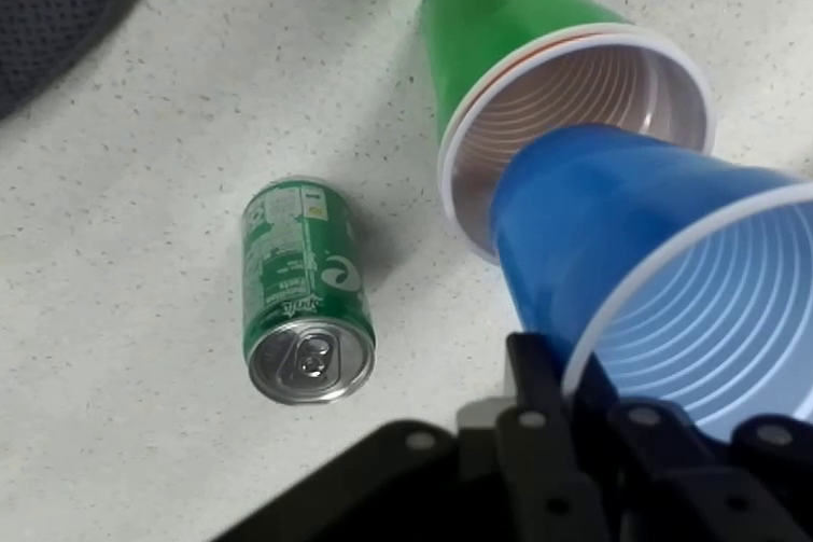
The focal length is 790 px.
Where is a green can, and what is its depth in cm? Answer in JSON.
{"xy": [300, 254], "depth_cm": 35.2}
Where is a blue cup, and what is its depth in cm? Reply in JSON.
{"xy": [621, 189], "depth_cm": 16.6}
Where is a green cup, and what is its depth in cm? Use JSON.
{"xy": [499, 12], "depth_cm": 25.9}
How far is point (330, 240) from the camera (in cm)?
36.6
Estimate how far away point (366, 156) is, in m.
0.40
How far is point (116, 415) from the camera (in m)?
0.50
